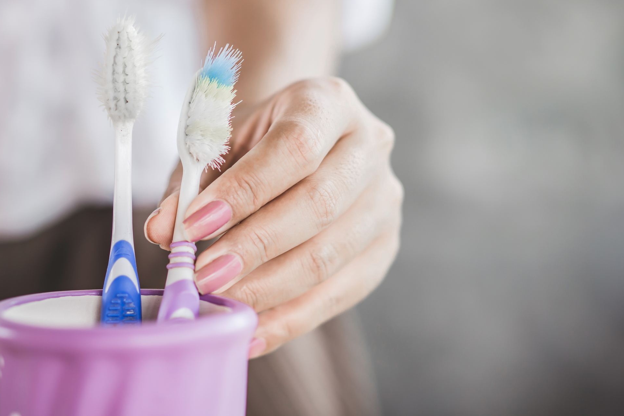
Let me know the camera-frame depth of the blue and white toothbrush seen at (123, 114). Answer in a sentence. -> The blue and white toothbrush seen at (123, 114) appears at a camera distance of 20.1 cm.
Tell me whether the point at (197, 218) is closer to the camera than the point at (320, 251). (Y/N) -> Y.
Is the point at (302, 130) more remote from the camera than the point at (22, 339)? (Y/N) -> Y.
